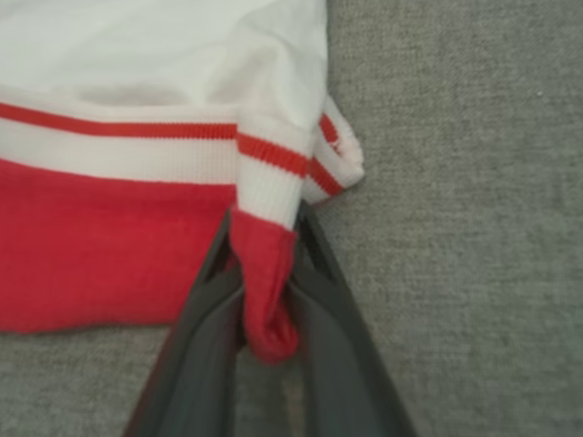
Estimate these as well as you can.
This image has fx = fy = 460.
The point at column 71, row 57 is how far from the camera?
Roughly 4.6 in.
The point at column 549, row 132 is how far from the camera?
Roughly 4.0 in.
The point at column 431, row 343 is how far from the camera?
Roughly 3.5 in.
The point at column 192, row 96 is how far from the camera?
Roughly 4.0 in.
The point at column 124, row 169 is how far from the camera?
Roughly 3.9 in.
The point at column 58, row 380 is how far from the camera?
Roughly 3.8 in.
